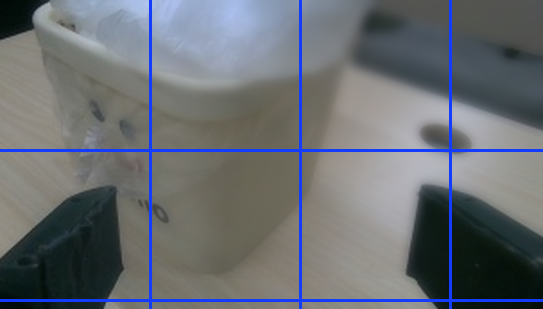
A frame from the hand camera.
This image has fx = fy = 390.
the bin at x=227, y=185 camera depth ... 21 centimeters
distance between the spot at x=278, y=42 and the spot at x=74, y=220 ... 11 centimeters
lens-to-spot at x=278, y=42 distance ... 16 centimeters
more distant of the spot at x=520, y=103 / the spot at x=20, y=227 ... The spot at x=520, y=103
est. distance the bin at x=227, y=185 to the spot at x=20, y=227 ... 18 centimeters
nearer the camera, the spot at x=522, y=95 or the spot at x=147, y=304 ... The spot at x=147, y=304
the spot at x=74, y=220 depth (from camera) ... 7 centimeters
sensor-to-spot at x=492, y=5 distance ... 138 centimeters
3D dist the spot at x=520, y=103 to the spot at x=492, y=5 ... 58 centimeters
